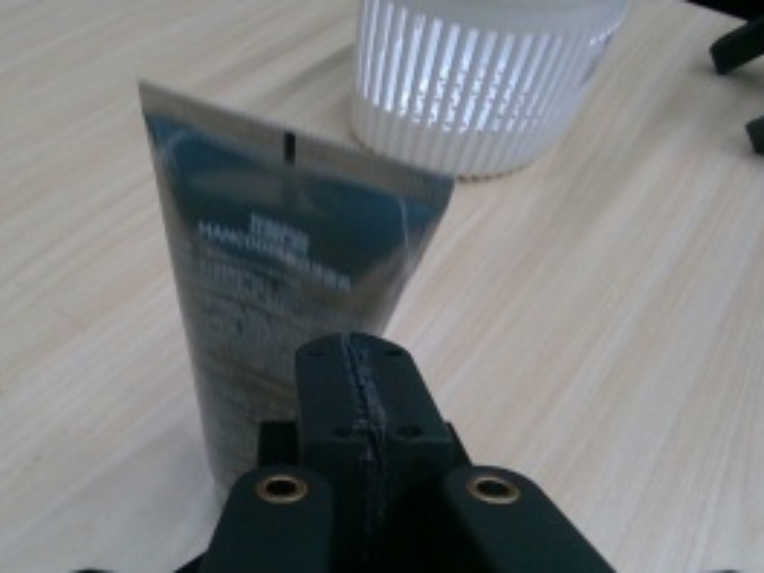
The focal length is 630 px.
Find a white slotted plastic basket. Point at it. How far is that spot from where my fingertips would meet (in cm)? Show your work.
Where the fingertips would meet: at (346, 386), depth: about 11.4 cm
White slotted plastic basket: at (478, 65), depth: about 28.3 cm
Forward = object depth - fingertip depth = 28.3 - 11.4 = 16.9 cm
Right of the fingertips: about 7.5 cm
Down from the fingertips: about -13.4 cm
Total distance = sqrt(forward^2 + right^2 + down^2) = sqrt(16.9^2 + 7.5^2 + (-13.4)^2) = 22.8 cm
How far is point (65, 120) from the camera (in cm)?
35.4
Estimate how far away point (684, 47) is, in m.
0.454
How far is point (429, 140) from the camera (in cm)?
31.9
